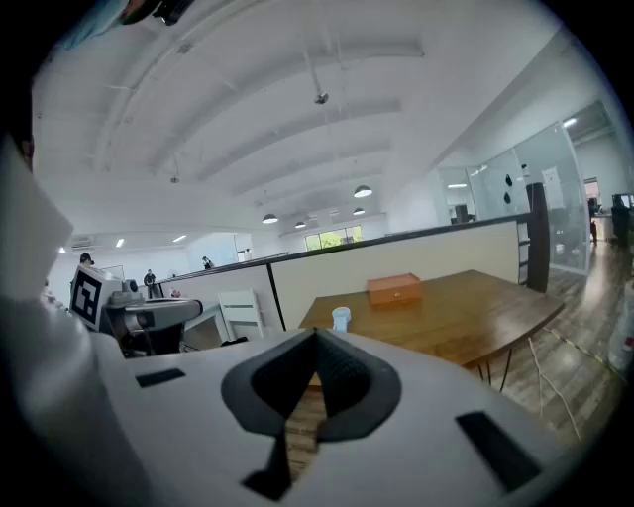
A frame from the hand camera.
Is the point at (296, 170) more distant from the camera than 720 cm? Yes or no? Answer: No.
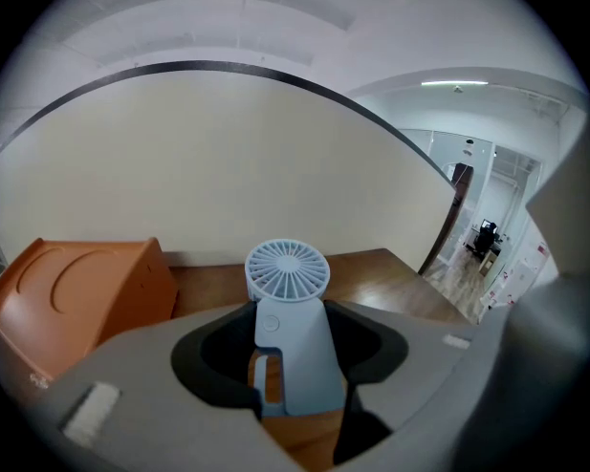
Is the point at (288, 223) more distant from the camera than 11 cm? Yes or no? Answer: Yes.
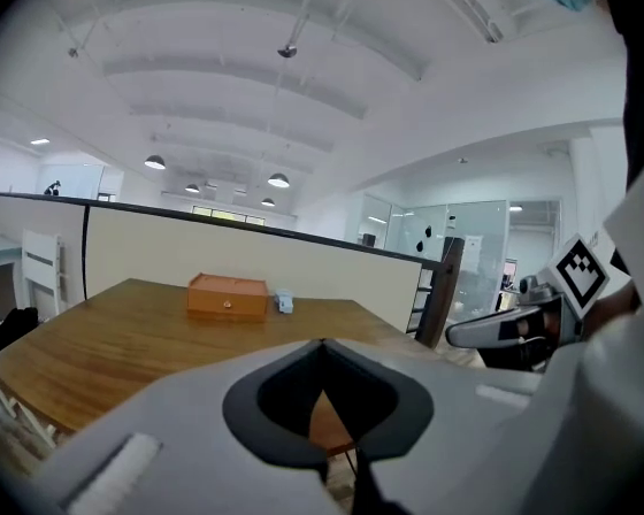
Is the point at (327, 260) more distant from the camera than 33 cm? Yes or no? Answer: Yes.
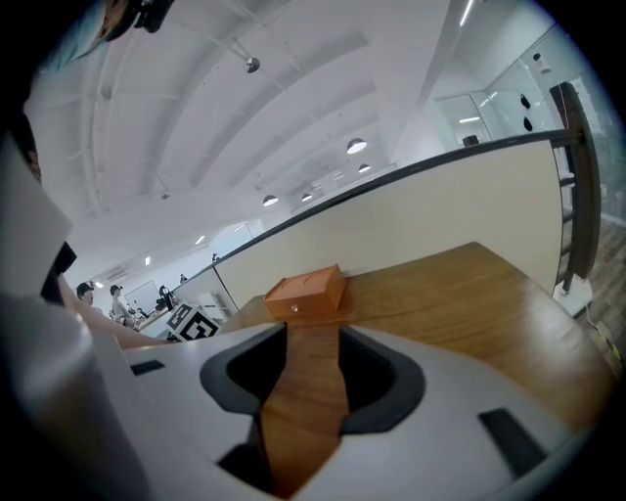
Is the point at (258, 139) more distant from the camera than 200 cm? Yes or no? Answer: Yes.
